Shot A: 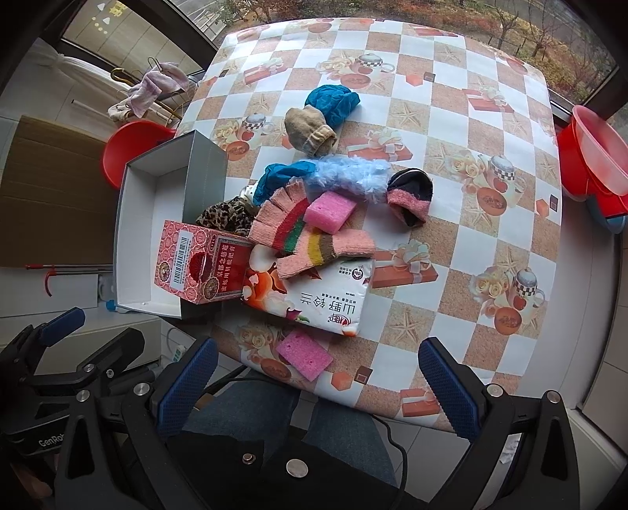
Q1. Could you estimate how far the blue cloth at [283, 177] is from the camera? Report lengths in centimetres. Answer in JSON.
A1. {"answer_cm": 26.8}

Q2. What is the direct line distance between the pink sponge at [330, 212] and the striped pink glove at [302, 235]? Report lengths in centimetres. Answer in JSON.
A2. {"answer_cm": 4.3}

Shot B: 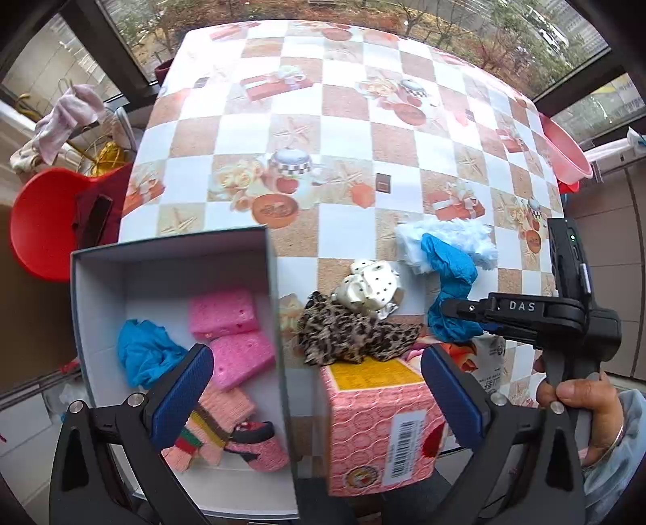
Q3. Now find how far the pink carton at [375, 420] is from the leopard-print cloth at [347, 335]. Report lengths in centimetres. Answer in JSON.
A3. {"answer_cm": 7.8}

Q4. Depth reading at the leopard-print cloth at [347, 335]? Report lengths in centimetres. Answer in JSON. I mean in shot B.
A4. {"answer_cm": 18.8}

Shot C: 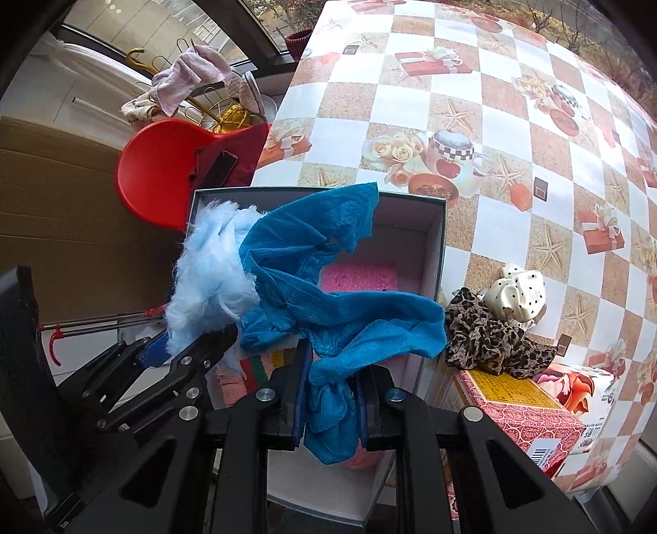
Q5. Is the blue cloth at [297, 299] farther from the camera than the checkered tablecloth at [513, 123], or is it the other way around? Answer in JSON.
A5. {"answer": "checkered tablecloth"}

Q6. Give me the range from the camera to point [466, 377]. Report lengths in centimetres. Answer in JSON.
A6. {"answer_cm": 14.3}

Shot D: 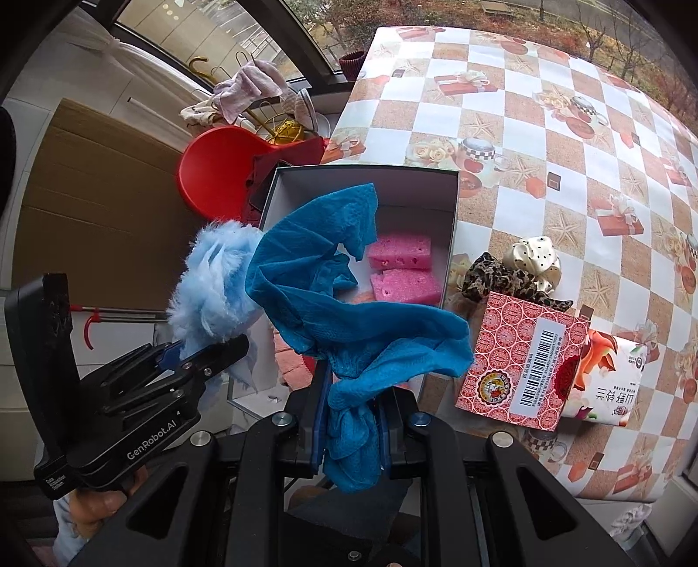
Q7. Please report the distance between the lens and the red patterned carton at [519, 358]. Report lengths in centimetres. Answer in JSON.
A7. {"answer_cm": 13.8}

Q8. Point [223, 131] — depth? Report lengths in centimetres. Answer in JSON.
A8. {"answer_cm": 58.8}

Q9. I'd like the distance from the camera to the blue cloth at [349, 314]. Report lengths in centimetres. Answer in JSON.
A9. {"answer_cm": 9.9}

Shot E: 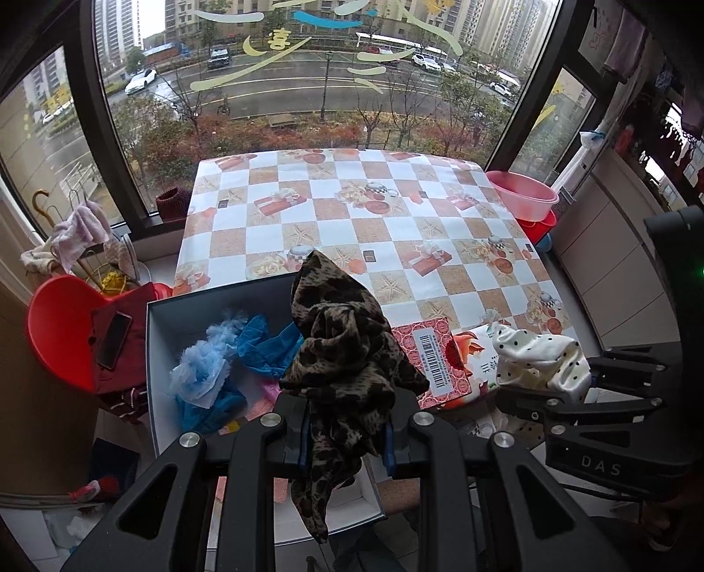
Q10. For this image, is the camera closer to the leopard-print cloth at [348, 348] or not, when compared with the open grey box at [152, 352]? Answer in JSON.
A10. {"answer": true}

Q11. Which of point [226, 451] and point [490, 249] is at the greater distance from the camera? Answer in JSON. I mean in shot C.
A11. {"answer": "point [490, 249]"}

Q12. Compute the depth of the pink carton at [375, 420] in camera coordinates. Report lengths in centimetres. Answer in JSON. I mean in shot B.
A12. {"answer_cm": 11.9}

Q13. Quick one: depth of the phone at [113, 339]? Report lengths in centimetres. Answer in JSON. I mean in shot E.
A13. {"answer_cm": 52.5}

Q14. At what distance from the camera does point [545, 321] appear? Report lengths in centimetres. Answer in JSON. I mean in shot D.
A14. {"answer_cm": 13.3}

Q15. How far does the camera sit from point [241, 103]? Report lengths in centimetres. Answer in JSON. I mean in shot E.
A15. {"answer_cm": 69.0}

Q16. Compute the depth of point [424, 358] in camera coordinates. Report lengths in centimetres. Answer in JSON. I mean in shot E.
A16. {"answer_cm": 22.1}

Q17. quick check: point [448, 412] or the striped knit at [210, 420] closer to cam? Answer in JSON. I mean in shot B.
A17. {"answer": "point [448, 412]"}

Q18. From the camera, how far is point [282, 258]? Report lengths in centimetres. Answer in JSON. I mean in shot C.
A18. {"answer_cm": 10.5}

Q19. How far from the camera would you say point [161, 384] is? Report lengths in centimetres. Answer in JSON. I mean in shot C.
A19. {"answer_cm": 9.6}

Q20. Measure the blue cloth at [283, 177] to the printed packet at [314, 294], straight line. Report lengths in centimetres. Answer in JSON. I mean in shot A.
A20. {"answer_cm": 14.2}

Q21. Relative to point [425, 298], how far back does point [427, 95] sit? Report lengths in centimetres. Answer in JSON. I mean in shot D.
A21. {"answer_cm": 5.1}

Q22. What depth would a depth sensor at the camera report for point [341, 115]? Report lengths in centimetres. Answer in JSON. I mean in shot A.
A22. {"answer_cm": 29.9}

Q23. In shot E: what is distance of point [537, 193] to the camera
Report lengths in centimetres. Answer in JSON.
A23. {"answer_cm": 104.0}

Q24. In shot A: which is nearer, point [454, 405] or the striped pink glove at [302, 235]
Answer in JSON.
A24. {"answer": "point [454, 405]"}

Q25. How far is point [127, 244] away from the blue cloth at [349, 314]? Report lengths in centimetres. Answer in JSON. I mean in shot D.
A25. {"answer_cm": 85.8}

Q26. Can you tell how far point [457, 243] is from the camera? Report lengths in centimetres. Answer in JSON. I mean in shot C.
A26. {"answer_cm": 22.5}

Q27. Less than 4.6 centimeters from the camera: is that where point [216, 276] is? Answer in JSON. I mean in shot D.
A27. {"answer": false}

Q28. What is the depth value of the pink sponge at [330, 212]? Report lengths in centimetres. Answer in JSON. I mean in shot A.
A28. {"answer_cm": 27.6}

